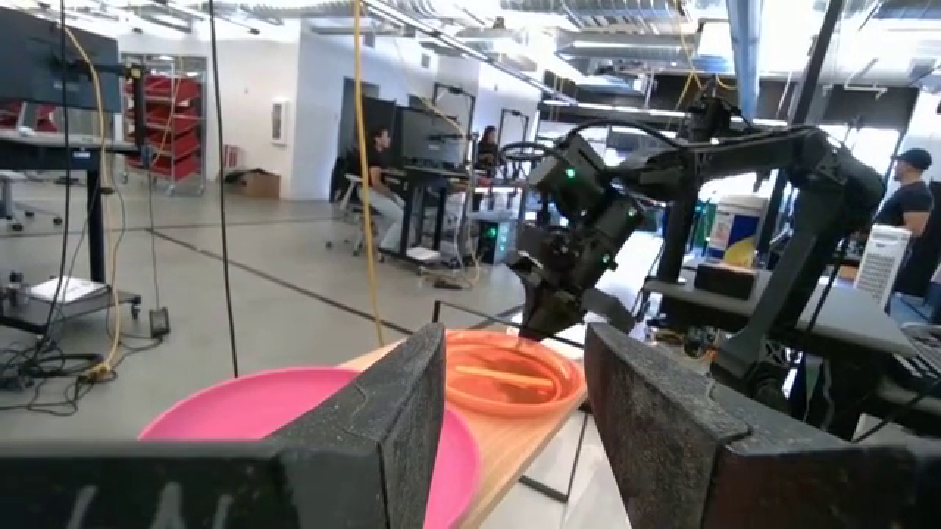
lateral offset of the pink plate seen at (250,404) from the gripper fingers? Roughly 16.6 centimetres left for the pink plate seen at (250,404).
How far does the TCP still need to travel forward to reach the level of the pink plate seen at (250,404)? 18.0 centimetres from the fingertips.
